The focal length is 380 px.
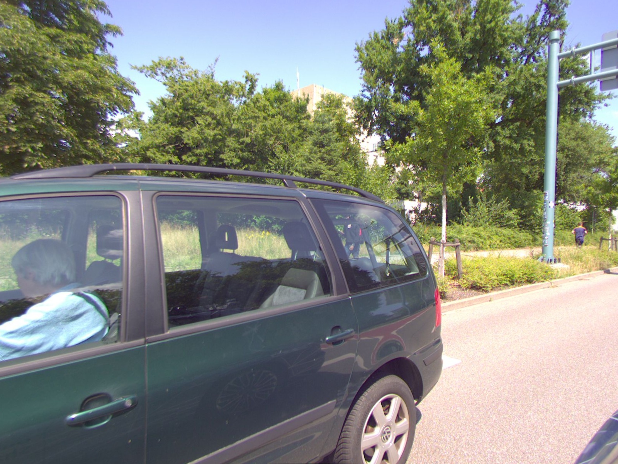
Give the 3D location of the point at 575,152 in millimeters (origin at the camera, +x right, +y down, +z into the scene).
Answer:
(25354, -7258, 36063)

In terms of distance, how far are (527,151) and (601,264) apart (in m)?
11.8

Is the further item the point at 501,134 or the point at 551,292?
the point at 501,134

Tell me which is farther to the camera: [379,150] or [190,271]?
[379,150]

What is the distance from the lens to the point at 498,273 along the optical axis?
9079 mm

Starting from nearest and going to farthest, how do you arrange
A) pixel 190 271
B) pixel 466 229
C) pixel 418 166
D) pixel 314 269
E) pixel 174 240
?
pixel 174 240 < pixel 190 271 < pixel 314 269 < pixel 418 166 < pixel 466 229

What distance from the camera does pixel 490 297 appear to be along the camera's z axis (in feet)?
26.7

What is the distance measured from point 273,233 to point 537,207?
98.2ft

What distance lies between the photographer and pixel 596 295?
8.69 m

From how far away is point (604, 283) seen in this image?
35.2 feet

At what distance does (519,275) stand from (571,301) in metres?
1.69

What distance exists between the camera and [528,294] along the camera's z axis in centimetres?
880

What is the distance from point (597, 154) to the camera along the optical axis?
33577 mm

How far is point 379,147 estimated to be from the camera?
907 centimetres

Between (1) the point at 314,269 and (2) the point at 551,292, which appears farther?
(2) the point at 551,292

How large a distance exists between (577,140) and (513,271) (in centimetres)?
2927

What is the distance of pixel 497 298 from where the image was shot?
836 cm

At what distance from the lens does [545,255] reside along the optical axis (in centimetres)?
1287

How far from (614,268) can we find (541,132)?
12.9 metres

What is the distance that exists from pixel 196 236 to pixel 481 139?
82.1ft

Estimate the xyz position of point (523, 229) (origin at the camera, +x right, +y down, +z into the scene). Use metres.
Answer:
(14.22, -0.14, 25.29)

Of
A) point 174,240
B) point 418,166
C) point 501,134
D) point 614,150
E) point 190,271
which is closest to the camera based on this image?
point 174,240

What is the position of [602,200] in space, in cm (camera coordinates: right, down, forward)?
(1346, -140, 1739)
